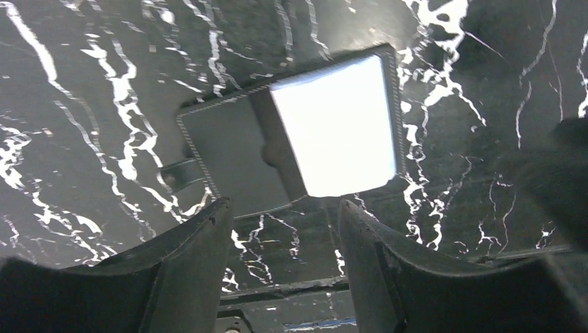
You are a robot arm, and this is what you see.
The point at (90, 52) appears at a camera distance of 19.7 centimeters.
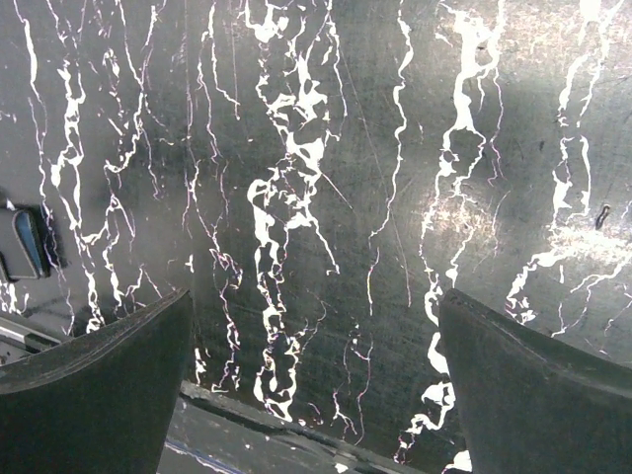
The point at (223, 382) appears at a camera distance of 39.9 centimeters.
